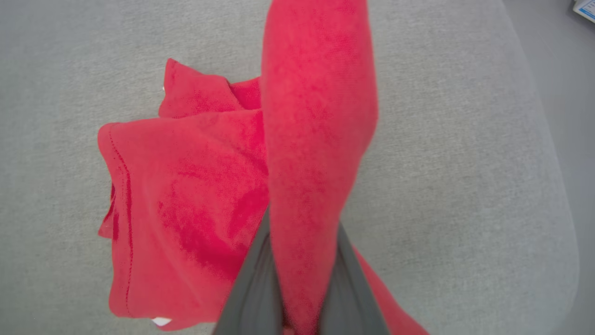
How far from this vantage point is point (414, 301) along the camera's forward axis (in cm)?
17.4

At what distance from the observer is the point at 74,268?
7.27 inches

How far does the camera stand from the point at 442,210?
0.180 meters

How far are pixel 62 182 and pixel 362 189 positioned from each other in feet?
0.850

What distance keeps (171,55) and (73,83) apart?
102 mm

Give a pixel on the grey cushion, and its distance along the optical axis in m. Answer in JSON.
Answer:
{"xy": [465, 185], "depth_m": 0.182}

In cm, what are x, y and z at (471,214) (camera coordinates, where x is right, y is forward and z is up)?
(14.1, 18.0, -4.0)

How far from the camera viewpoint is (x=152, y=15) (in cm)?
21.8

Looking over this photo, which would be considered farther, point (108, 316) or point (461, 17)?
point (461, 17)

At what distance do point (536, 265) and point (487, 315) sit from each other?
5.8 cm

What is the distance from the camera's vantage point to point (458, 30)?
203 millimetres

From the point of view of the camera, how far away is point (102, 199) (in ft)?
0.617

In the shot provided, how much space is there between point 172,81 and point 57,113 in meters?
0.121

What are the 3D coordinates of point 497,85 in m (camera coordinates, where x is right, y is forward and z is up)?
(0.176, 0.194, 0.070)

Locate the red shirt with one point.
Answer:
[185, 185]

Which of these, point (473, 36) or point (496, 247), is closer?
point (496, 247)

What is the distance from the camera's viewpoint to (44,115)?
8.04 inches

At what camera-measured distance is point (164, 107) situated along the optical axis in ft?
0.584
